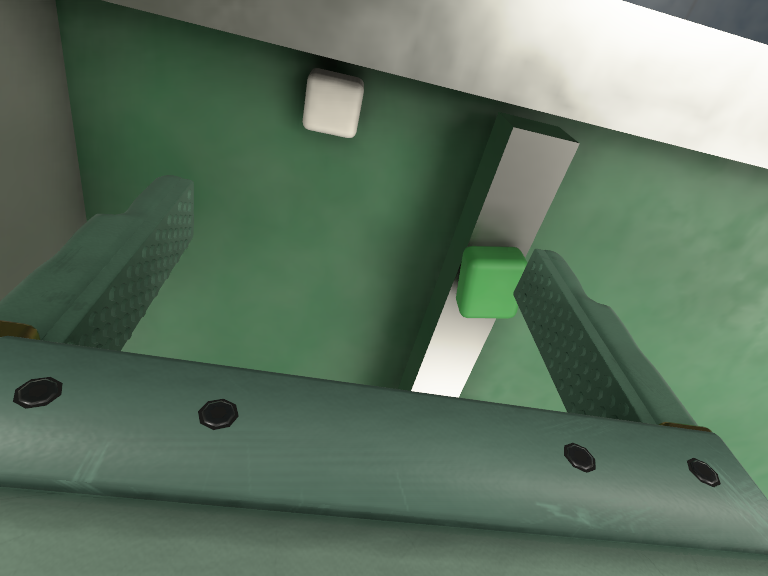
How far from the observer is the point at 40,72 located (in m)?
0.227

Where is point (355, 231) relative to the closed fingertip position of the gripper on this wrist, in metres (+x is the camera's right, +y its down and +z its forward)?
(-0.014, -0.023, 0.157)

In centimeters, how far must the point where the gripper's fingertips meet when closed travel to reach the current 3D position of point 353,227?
15.8

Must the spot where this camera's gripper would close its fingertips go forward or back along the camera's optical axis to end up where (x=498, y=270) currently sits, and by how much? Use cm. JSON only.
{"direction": "forward", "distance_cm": 9.3}

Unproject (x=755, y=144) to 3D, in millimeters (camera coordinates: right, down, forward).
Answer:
(190, -73, 234)

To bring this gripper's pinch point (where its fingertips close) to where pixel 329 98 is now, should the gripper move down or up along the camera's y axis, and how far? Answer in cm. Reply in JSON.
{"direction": "up", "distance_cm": 8.5}

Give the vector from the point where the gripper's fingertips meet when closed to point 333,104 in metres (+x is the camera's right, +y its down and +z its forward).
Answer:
(-0.022, -0.082, 0.091)

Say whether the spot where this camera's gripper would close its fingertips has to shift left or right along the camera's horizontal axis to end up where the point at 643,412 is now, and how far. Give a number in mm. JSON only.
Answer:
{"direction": "right", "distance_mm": 61}

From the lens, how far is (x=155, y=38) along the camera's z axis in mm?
240

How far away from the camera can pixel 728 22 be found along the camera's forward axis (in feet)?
3.289

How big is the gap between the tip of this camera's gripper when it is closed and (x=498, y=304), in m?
0.130

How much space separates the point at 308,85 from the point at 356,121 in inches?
1.21

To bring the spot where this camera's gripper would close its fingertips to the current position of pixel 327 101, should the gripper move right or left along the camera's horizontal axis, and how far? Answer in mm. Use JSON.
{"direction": "left", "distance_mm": 25}

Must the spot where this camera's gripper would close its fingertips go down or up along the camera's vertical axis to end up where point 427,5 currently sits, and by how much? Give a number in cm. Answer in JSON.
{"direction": "up", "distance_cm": 10.4}

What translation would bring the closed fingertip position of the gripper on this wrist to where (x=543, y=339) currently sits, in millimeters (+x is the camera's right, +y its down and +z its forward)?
(54, 31, -12)

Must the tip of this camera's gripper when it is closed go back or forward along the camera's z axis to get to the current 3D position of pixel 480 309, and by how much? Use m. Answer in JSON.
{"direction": "forward", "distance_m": 0.108}

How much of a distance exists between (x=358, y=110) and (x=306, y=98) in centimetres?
2.8

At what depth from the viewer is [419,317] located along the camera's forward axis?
0.354 m

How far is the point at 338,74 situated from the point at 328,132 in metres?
0.030

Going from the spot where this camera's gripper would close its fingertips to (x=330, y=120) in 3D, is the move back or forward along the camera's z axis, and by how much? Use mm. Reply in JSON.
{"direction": "forward", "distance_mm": 96}
